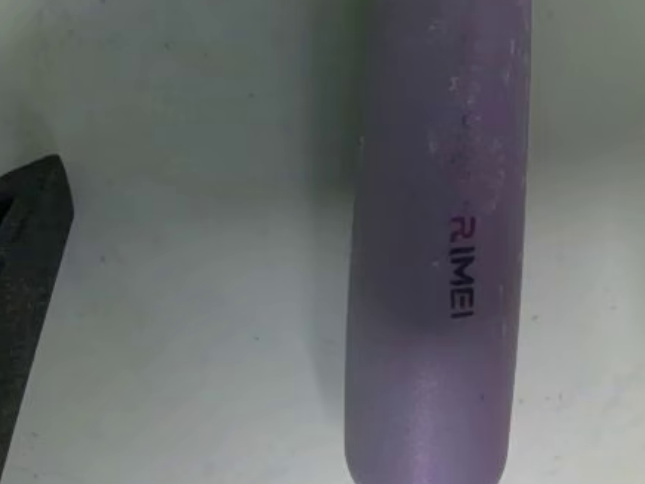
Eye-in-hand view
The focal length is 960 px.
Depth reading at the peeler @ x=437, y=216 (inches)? I'd say 4.0 inches.
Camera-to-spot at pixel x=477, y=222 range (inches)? Close to 4.0 inches.
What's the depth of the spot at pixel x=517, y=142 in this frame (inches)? Approximately 3.9 inches.
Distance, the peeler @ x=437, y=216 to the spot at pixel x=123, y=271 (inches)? Close to 1.6 inches.
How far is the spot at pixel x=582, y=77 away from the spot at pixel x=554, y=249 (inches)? About 0.9 inches apart.
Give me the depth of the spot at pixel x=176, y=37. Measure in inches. Estimated at 4.1 inches.
